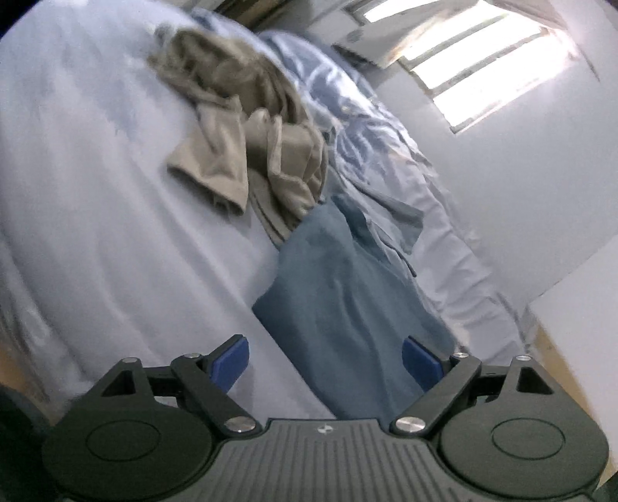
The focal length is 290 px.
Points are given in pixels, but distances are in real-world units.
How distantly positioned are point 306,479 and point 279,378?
0.138 m

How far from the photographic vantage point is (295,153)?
282 millimetres

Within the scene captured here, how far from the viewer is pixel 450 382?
0.243ft

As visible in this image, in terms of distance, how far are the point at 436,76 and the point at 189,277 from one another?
1652 millimetres

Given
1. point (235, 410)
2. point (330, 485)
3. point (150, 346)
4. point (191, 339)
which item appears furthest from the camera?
point (191, 339)

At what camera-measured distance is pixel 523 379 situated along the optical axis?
7.3 centimetres

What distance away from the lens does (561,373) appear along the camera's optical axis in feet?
3.075

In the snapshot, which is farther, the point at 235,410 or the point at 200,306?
the point at 200,306

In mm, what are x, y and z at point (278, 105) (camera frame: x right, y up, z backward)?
(-62, 221, -341)

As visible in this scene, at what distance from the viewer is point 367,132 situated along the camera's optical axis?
90.0 cm

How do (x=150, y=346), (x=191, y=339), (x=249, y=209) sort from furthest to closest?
(x=249, y=209) → (x=191, y=339) → (x=150, y=346)

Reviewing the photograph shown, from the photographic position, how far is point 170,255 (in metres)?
0.152

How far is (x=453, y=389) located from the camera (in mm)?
70

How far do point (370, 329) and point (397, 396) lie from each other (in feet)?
0.246

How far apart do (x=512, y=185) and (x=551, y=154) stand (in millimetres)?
344

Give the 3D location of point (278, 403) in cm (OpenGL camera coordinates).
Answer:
(-2.8, -8.2, -16.1)

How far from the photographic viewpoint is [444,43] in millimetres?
1094

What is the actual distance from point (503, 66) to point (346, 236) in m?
1.708

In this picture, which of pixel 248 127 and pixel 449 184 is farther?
pixel 449 184

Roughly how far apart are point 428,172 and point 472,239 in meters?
0.380

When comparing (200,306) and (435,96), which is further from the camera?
(435,96)

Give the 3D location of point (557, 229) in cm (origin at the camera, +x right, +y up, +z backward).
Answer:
(140.5, 23.8, -130.4)

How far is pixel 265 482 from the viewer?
0.131 feet
